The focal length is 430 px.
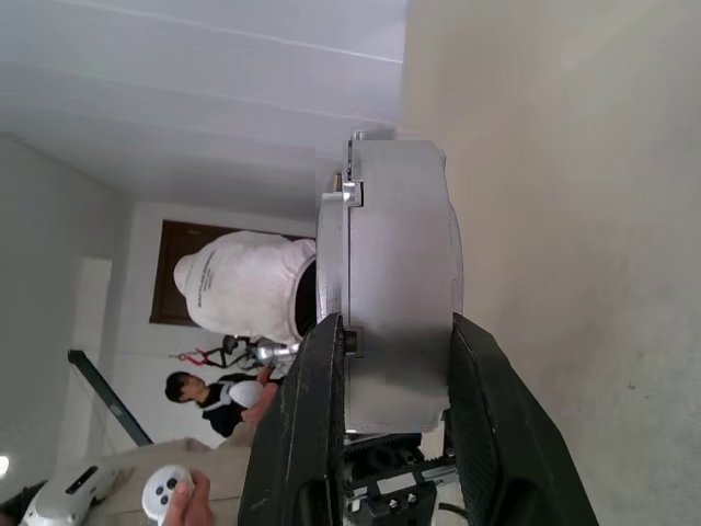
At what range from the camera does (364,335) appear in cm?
9.2

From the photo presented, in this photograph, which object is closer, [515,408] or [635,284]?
[515,408]

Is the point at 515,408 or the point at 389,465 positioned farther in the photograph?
the point at 389,465

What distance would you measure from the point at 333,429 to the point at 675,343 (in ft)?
0.500

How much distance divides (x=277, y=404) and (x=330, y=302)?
0.117ft

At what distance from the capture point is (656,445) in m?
0.159

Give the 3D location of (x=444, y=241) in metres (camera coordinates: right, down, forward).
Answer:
(0.022, -0.005, 0.095)

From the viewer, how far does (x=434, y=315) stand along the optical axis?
0.299 ft

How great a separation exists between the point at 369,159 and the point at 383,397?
0.055 metres

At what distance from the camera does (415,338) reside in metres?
0.091

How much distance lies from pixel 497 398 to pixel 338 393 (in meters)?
0.027

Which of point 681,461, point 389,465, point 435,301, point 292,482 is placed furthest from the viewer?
point 389,465

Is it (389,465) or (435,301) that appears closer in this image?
(435,301)

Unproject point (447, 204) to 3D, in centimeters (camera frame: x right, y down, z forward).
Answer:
(2.3, -1.3, 9.9)

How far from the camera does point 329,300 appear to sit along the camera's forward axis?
4.03 inches

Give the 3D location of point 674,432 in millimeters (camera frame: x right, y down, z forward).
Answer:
(117, 60, 153)

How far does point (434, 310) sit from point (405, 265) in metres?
0.011

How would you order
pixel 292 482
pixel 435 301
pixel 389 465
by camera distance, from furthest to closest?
pixel 389 465 → pixel 435 301 → pixel 292 482

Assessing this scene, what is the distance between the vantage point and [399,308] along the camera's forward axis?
0.091 metres

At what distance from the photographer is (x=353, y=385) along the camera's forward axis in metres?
0.094

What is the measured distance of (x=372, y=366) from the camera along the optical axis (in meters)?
0.092

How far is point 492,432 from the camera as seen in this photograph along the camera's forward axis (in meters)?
0.066
